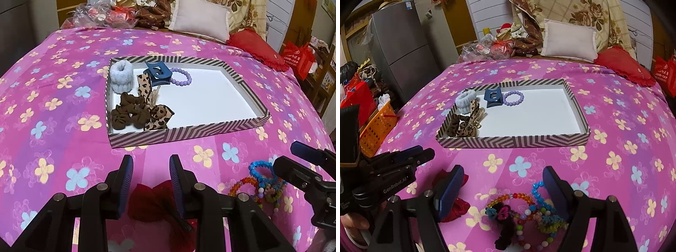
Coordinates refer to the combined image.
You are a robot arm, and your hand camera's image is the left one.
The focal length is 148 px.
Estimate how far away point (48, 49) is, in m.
0.449
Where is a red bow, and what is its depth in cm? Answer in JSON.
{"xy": [149, 202], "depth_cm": 15.9}
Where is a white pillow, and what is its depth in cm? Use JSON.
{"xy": [199, 16], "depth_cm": 73.2}
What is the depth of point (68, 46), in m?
0.467
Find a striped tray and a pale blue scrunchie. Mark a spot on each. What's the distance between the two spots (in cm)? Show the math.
Striped tray: pixel (175, 133), depth: about 20.7 cm
Pale blue scrunchie: pixel (120, 77), depth: about 25.9 cm
Difference in the image plane: about 13.3 cm
Depth difference = 25.9 - 20.7 = 5.2 cm
Straight-line distance = sqrt(difference in the image plane^2 + depth difference^2) = sqrt(13.3^2 + 5.2^2) = 14.3 cm
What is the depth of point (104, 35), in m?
0.563
